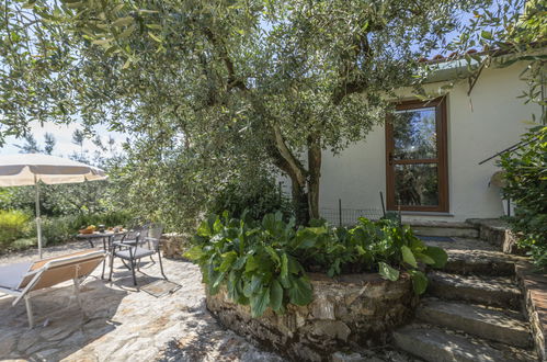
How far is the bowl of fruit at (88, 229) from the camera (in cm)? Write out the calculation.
Edge pixels: (78, 232), (96, 227)
Actual span ≈ 39.1 cm
Apparent span = sqrt((96 - 78)^2 + (232 - 227)^2) = 19 px
Focal length ≈ 260 px
Depth = focal length * actual span / apparent span = 260 * 39.1 / 19 = 535.1 cm
